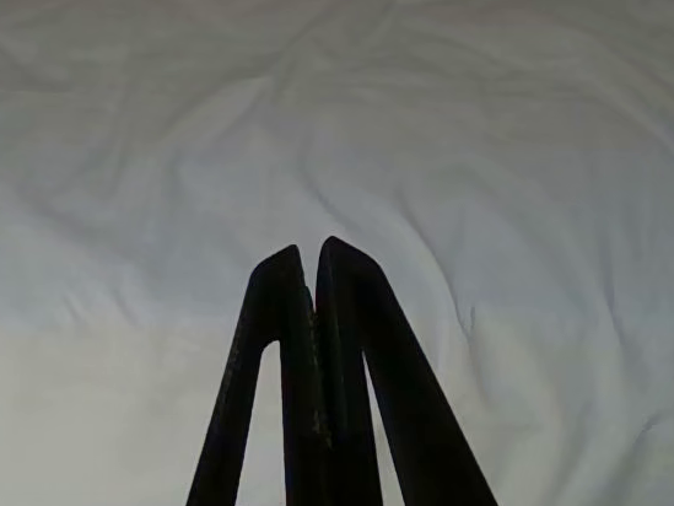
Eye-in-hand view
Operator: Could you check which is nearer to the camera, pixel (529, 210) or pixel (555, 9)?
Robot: Pixel (529, 210) is nearer the lens.
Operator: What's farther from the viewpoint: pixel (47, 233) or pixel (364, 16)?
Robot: My answer is pixel (364, 16).
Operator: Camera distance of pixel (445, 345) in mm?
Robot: Pixel (445, 345) sits about 386 mm away.
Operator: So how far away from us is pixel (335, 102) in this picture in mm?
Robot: Approximately 438 mm.
